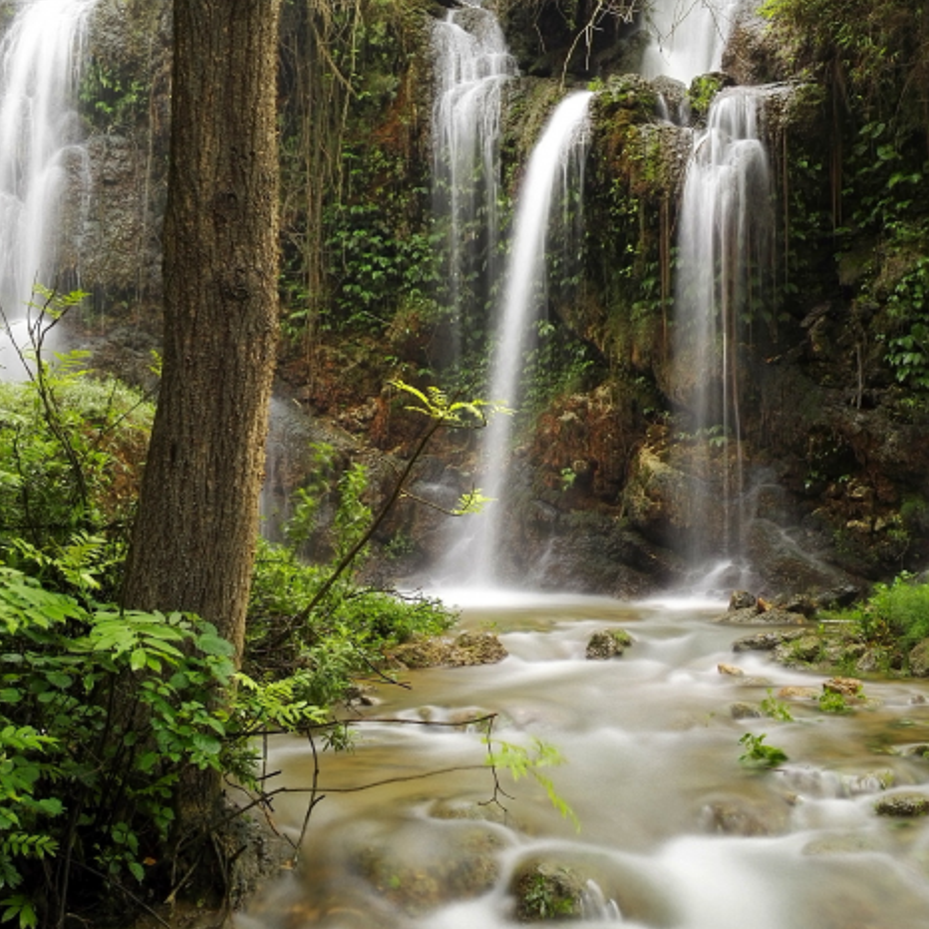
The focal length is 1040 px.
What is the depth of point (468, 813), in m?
4.715
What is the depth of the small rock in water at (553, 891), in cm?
418.4
